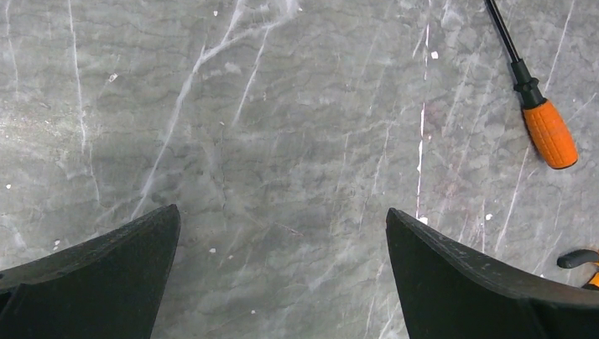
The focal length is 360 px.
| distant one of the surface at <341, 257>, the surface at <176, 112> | the surface at <341, 257> |
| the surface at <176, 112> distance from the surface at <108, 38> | 4.5 centimeters |
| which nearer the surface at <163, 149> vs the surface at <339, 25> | the surface at <163, 149> |
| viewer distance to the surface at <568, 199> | 36.7 centimeters |
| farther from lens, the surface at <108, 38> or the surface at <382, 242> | the surface at <382, 242> |
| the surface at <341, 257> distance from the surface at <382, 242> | 3.5 centimeters |
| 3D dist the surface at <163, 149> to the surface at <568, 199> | 39.2 centimeters |
